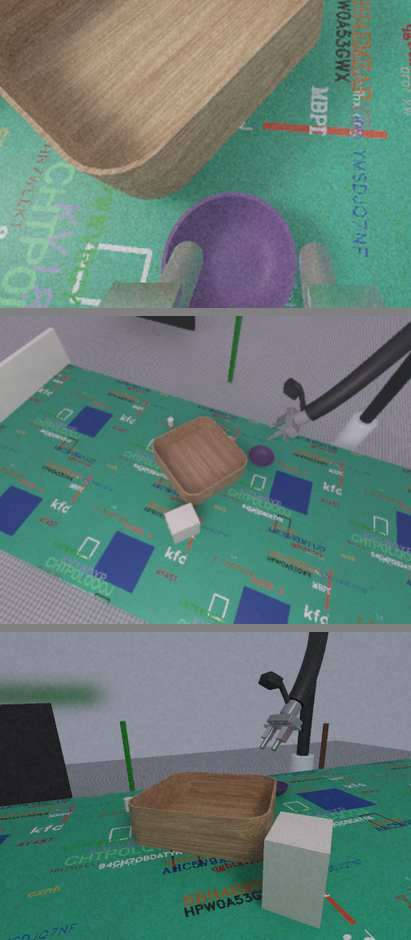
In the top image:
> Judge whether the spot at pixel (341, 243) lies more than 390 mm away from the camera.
no
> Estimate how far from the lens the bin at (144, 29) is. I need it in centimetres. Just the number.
34.7
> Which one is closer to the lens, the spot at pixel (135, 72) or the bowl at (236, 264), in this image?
bowl at (236, 264)
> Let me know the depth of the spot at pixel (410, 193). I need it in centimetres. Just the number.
23.9
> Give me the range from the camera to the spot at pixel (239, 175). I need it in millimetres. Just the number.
277
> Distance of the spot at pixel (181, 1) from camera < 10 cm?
no
